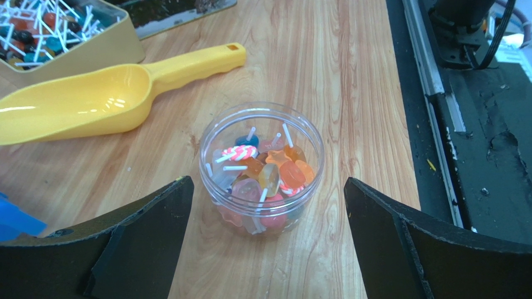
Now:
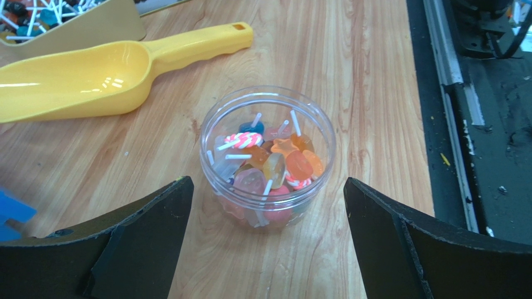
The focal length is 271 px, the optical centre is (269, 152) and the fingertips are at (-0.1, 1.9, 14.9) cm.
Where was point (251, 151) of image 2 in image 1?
[247, 162]
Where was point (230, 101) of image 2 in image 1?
[226, 116]
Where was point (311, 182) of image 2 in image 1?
[303, 189]
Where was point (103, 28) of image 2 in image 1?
[106, 52]
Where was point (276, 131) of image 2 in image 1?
[269, 143]
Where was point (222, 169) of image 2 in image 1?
[220, 180]
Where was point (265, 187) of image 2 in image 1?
[261, 195]
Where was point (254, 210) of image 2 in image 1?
[251, 217]
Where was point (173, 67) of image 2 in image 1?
[171, 87]
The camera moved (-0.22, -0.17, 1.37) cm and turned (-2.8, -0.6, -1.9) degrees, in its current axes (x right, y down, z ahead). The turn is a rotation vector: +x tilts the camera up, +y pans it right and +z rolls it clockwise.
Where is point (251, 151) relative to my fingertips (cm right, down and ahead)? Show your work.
Match in image 1: (247, 162)
Lens distortion: small
With the camera's turn undone = (247, 162) rotated by (2.8, 0.6, 1.9) degrees = (250, 148)
Shift in y = 148 - 151 = -3 px, too small to triangulate
Estimated depth ~ 17.7 cm
Right of the camera = (x - centre x) * depth / focal length = (251 - 269) * 17.7 / 271 = -1.2 cm
Down from the camera = (y - centre y) * depth / focal length = (151 - 152) * 17.7 / 271 = -0.1 cm
Offset = (right, down, depth) - fingertips = (-1.2, -0.1, 17.7) - (-0.1, 1.9, 14.9) = (-1.1, -2.0, 2.8) cm
Would the fingertips close on that exact spot? no
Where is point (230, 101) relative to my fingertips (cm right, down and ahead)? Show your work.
Match in image 1: (226, 116)
Lens distortion: small
With the camera's turn undone = (226, 116) rotated by (2.8, 0.6, 1.9) degrees = (230, 101)
Shift in x = 230 - 230 = 0 px, too small to triangulate
Estimated depth ~ 17.9 cm
Right of the camera = (x - centre x) * depth / focal length = (230 - 269) * 17.9 / 271 = -2.6 cm
Down from the camera = (y - centre y) * depth / focal length = (101 - 152) * 17.9 / 271 = -3.4 cm
Offset = (right, down, depth) - fingertips = (-2.6, -3.4, 17.9) - (-0.1, 1.9, 14.9) = (-2.5, -5.3, 3.0) cm
Would the fingertips close on that exact spot? no
